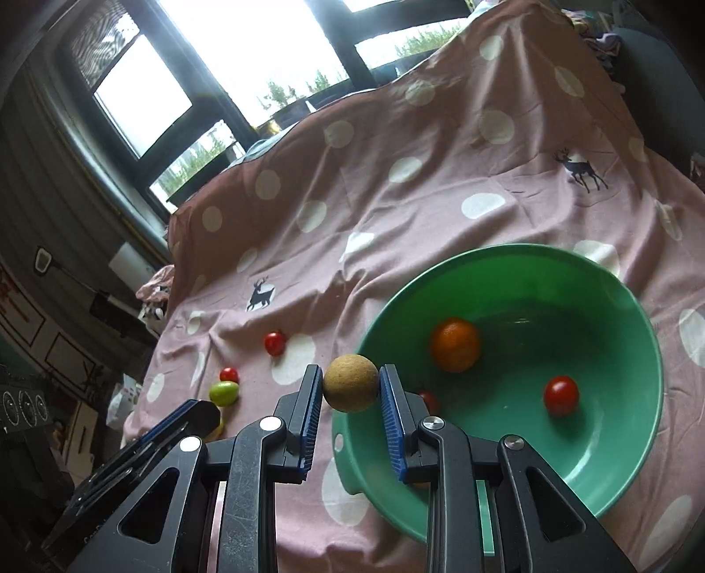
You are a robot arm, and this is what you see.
From the camera, the spot at pixel column 284, row 303 is more distant than the spot at pixel column 395, row 282 by 7.1 centimetres.
The range from the camera to the spot at pixel column 199, row 331 is 48.6 centimetres.
Along the viewing axis, the spot at pixel column 434, row 370 lies beyond the spot at pixel column 293, row 431 by 13.9 centimetres.
From where the picture was taken, the spot at pixel column 149, row 269 is about 101.1 centimetres away.
Judging by eye, the spot at pixel column 238, row 97 is 89.7 centimetres from the camera.
A string stretched from the spot at pixel column 293, row 431 to the spot at pixel column 434, row 370 would measure 16.5 centimetres.
